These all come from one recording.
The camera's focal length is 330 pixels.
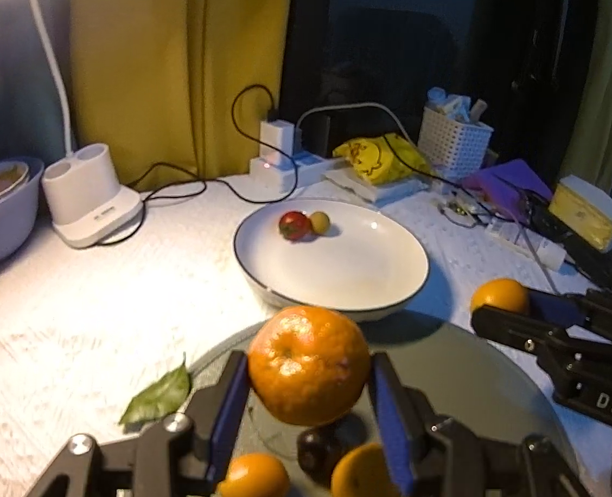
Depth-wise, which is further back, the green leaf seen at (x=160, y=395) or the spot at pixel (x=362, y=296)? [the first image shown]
The spot at pixel (x=362, y=296).
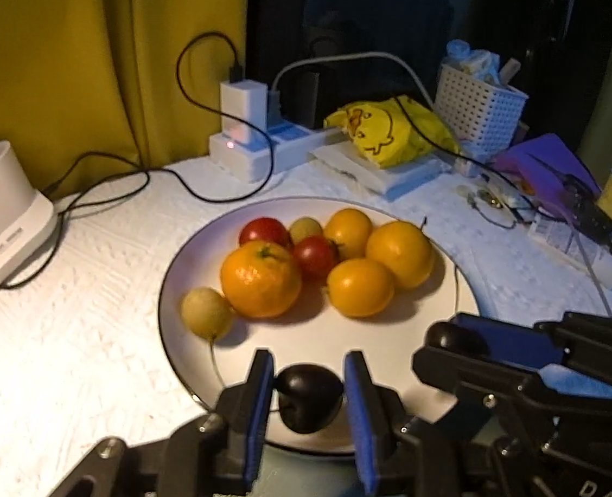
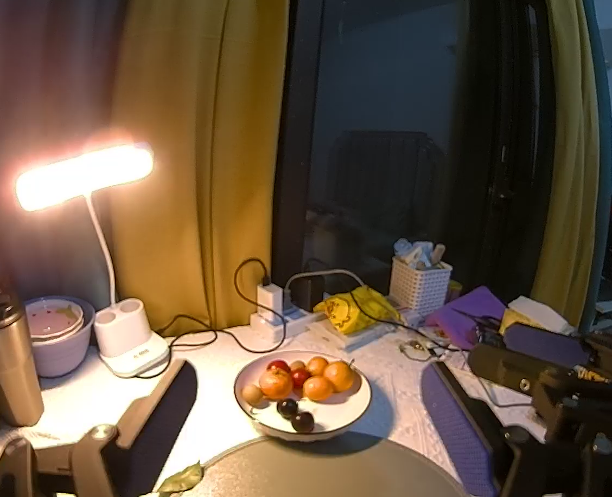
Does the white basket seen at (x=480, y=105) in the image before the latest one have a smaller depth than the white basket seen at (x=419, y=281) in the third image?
Yes.
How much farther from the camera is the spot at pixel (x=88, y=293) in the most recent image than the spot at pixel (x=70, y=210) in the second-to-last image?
196 millimetres.
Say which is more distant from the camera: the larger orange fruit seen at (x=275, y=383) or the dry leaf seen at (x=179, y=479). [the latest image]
The larger orange fruit.
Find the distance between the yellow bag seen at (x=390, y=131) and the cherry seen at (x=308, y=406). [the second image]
263 millimetres.
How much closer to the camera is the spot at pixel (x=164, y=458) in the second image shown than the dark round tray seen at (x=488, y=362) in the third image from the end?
178 millimetres.
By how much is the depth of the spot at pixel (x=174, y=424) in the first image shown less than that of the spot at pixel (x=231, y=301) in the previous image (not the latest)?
99 millimetres.
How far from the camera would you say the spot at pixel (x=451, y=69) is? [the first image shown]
709 millimetres.
